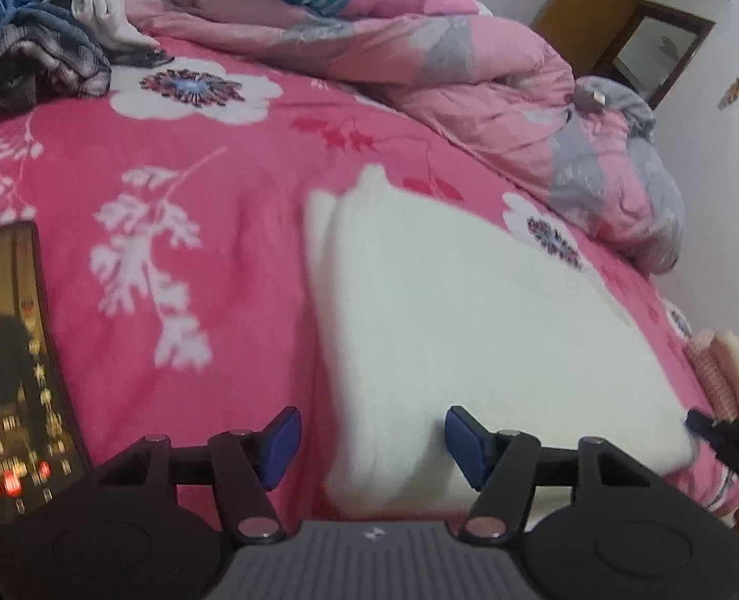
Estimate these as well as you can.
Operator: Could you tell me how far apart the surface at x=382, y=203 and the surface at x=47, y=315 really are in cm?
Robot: Around 23.6cm.
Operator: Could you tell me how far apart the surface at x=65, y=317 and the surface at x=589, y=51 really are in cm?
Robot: Around 310.6cm.
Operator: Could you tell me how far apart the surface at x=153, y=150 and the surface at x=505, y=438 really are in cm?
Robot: Around 31.6cm.
